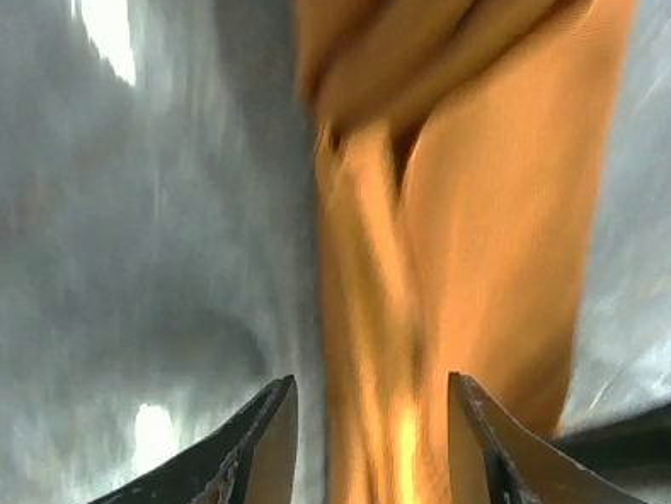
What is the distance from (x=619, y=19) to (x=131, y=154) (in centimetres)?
11.7

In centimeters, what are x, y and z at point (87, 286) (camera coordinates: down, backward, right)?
(0.6, -12.1, -4.4)

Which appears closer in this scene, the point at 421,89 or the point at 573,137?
the point at 421,89

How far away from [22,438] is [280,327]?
0.055m

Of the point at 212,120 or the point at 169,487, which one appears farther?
the point at 212,120

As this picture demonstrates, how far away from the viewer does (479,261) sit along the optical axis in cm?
16.5

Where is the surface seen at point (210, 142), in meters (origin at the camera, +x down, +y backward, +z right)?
(-0.019, -0.122, -0.022)

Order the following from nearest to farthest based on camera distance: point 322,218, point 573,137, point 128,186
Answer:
point 128,186 → point 322,218 → point 573,137

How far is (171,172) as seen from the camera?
0.121 metres

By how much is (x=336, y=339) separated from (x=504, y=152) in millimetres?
58

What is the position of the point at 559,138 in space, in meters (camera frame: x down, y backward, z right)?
(-0.028, -0.164, 0.055)

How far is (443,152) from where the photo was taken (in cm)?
14.3

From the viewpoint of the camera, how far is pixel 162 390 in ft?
0.455

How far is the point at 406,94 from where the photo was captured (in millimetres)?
133

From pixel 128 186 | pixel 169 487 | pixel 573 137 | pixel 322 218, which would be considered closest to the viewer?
pixel 169 487

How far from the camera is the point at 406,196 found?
5.60 inches

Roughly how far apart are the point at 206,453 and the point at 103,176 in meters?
0.050

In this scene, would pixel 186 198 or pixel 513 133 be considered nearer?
pixel 186 198

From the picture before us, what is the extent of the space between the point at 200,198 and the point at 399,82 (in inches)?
1.75

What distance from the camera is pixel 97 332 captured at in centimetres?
12.6

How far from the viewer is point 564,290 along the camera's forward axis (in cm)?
19.2

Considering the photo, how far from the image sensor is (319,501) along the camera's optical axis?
18.3cm
